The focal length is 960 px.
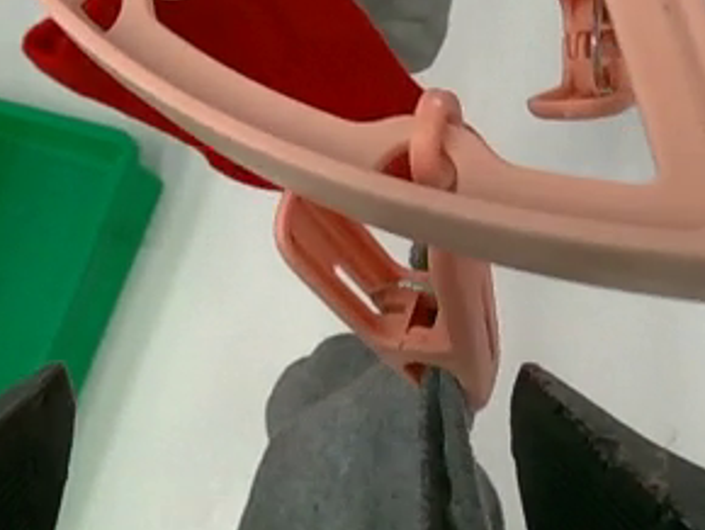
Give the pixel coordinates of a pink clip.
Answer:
(409, 305)

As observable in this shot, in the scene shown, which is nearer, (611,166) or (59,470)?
(59,470)

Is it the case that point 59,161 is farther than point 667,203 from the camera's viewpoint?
Yes

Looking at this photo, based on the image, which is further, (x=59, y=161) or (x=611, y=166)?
(x=59, y=161)

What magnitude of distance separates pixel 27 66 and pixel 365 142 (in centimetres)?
70.2

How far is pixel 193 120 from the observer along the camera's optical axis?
0.141m

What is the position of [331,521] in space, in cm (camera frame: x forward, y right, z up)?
(21.1, -0.5, -5.7)

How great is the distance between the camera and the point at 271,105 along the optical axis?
14.0 cm

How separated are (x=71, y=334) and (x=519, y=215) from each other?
54.4cm

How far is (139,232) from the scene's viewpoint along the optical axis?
0.661 metres

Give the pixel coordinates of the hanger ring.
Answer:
(696, 166)

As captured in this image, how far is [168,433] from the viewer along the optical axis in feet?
2.028

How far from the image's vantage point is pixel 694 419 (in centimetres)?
49.4

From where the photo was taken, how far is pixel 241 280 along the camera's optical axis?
0.627 metres

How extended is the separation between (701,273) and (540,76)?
1.590ft

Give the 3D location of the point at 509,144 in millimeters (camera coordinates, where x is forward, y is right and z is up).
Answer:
(575, 93, 72)

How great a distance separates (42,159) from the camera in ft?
2.390

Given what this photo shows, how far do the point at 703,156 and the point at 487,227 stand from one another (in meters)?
0.027

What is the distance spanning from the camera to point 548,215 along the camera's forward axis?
0.121 meters
